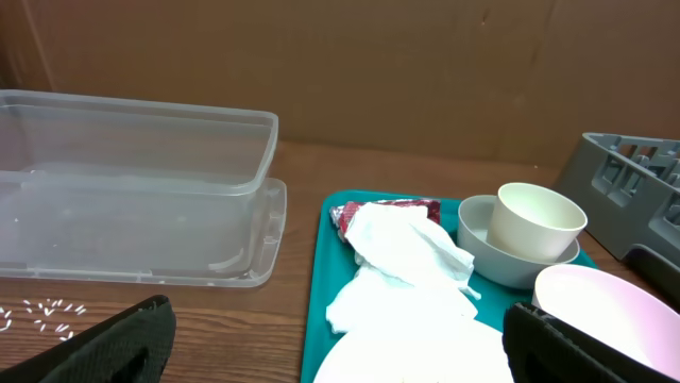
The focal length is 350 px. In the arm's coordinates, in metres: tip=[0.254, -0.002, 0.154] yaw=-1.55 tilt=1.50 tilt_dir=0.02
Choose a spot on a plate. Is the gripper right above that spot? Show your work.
Plate: at (404, 363)
Going straight down, the gripper lands: below the picture
Error right in the picture ≈ 0.067 m
Error up in the picture ≈ 0.094 m
Picture right, in the arm's axes = (cos(yaw), sin(yaw)) = (cos(-1.55), sin(-1.55)) = (0.021, -1.000)
Picture up, in the arm's axes = (-sin(yaw), cos(yaw)) = (1.000, 0.021)
Move = error right · picture right + error up · picture up = 0.067 · (0.021, -1.000) + 0.094 · (1.000, 0.021) = (0.095, -0.065) m
New position = tip + move = (0.254, -0.002) + (0.095, -0.065) = (0.349, -0.067) m
Distance to move = √(0.095² + (-0.065)²) = 0.115 m
Lined up (within 0.02 m)? 0.115 ≥ 0.02, so no
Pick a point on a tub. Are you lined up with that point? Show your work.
Tub: at (129, 181)
Going straight down, the gripper lands: below the picture
Error right in the picture ≈ -0.151 m
Error up in the picture ≈ 0.157 m
Picture right, in the arm's axes = (cos(yaw), sin(yaw)) = (cos(-1.55), sin(-1.55)) = (0.021, -1.000)
Picture up, in the arm's axes = (-sin(yaw), cos(yaw)) = (1.000, 0.021)
Move = error right · picture right + error up · picture up = -0.151 · (0.021, -1.000) + 0.157 · (1.000, 0.021) = (0.154, 0.154) m
New position = tip + move = (0.254, -0.002) + (0.154, 0.154) = (0.408, 0.152) m
Distance to move = √(0.154² + 0.154²) = 0.218 m
Lined up (within 0.02 m)? 0.218 ≥ 0.02, so no
